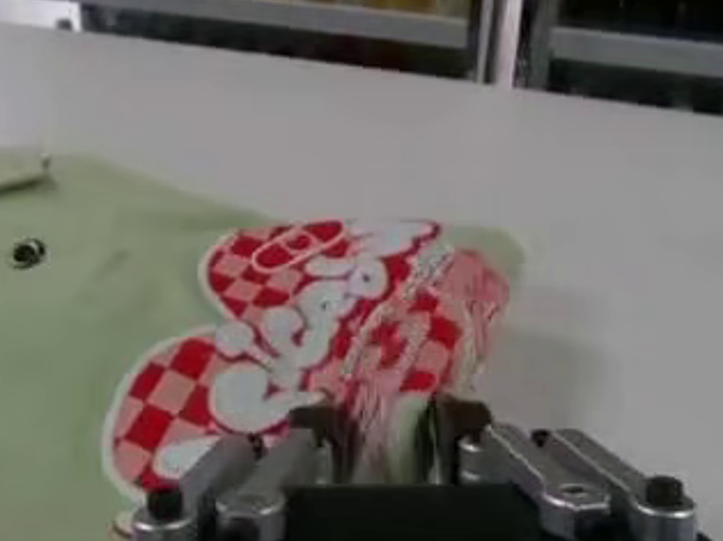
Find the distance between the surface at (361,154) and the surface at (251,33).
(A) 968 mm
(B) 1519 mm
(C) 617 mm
A
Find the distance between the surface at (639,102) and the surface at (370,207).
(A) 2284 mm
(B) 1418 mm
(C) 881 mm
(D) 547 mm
C
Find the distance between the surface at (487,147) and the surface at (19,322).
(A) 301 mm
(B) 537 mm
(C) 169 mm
A
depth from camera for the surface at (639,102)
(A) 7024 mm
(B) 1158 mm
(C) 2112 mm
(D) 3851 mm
B
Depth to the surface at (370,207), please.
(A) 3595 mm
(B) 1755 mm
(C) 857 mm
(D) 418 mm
D
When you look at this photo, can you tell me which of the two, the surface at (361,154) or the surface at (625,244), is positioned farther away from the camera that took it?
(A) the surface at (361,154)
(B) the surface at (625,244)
A
